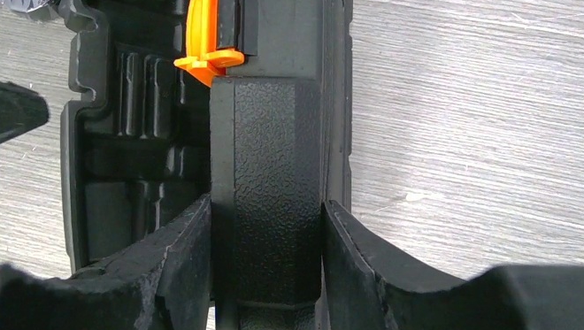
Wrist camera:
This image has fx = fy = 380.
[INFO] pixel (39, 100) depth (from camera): 15.7 cm
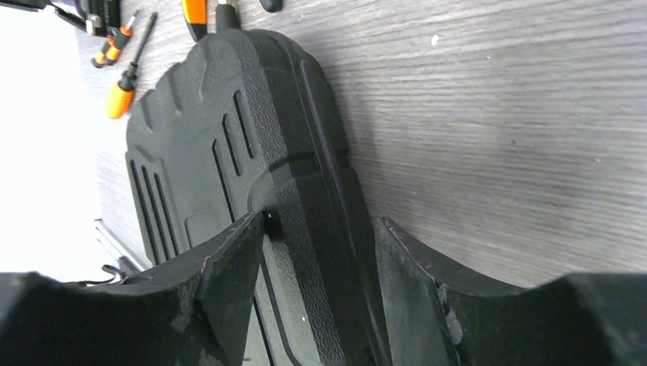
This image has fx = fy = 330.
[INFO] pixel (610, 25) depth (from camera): 11.0 cm
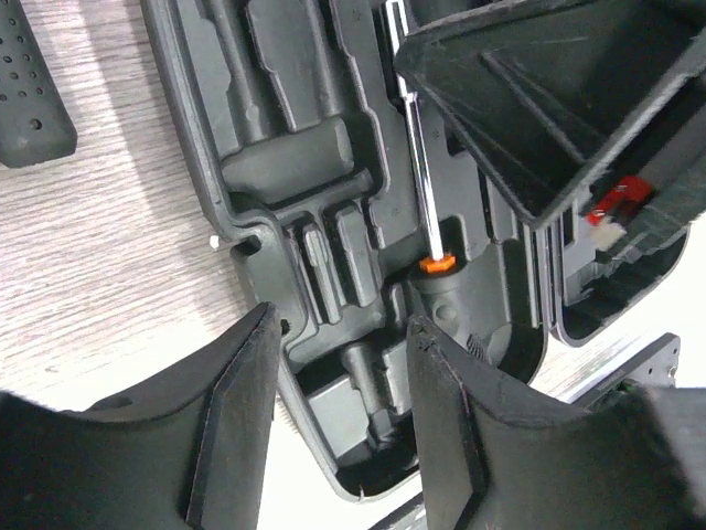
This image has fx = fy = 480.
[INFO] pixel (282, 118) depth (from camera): 15.9 cm
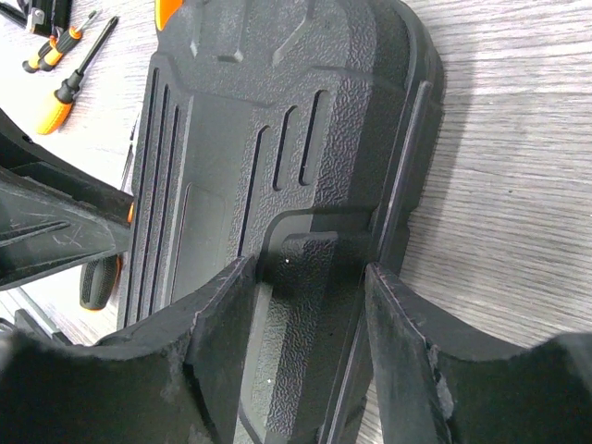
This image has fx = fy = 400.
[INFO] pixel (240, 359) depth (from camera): 12.0 cm
